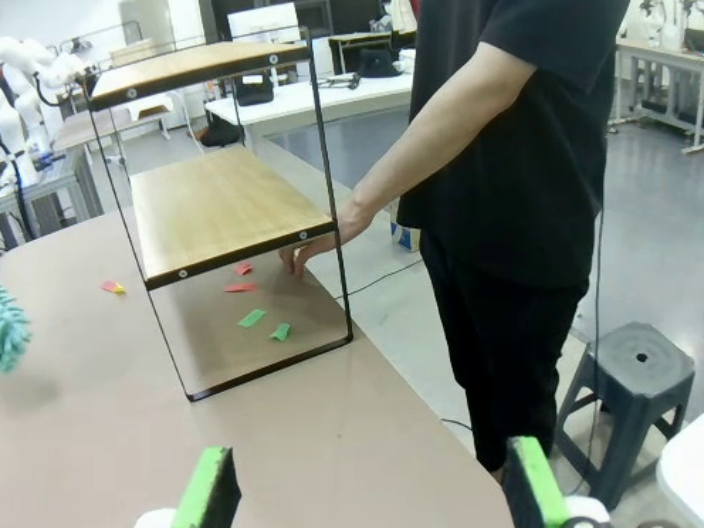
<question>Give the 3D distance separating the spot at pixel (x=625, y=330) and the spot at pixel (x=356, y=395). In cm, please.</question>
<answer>About 93.8 cm.</answer>
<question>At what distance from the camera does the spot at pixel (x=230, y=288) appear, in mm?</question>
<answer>About 757 mm.</answer>
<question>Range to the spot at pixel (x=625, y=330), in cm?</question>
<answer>About 116.6 cm.</answer>
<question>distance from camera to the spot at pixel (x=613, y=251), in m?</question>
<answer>About 2.362 m.</answer>
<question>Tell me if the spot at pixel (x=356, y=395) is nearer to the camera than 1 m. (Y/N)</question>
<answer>Y.</answer>
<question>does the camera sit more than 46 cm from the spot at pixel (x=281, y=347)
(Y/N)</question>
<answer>Y.</answer>
